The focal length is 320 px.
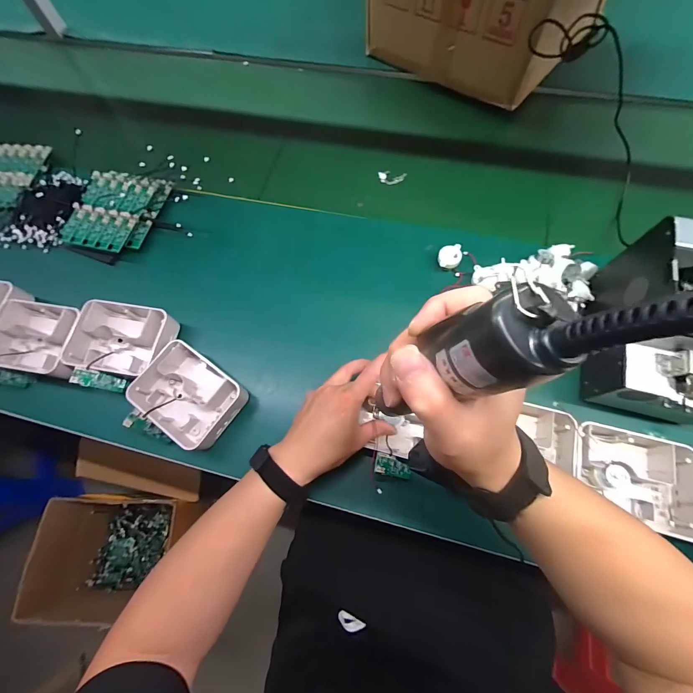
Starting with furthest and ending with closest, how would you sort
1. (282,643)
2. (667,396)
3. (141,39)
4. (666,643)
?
1. (141,39)
2. (282,643)
3. (667,396)
4. (666,643)

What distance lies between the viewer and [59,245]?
1.827ft

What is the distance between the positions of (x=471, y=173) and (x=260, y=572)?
942mm

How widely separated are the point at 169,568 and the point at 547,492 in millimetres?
343

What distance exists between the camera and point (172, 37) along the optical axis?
93.7cm

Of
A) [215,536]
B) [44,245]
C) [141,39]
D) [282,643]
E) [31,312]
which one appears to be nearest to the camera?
[215,536]

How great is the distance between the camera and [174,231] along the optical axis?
54.9 centimetres

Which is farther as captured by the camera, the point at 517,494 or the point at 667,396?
the point at 667,396

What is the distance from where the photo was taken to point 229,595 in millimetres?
323

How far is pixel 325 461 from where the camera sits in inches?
13.21

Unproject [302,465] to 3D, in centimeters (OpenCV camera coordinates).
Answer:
(-4.5, 12.2, 33.1)

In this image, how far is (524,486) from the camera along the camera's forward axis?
208 mm

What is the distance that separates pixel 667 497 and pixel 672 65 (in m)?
1.136

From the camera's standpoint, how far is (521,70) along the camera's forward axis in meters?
0.557

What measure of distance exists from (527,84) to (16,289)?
934 mm

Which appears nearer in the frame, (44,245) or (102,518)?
(44,245)

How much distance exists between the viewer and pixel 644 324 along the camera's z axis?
0.280ft

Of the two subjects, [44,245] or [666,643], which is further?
[44,245]

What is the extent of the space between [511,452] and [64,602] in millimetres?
1200

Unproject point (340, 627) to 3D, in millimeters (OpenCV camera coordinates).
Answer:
(-8, 367, 423)

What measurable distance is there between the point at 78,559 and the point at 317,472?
0.987 metres

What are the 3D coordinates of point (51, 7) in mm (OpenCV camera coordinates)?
(-696, -800, 763)

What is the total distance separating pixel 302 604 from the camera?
45.7 cm
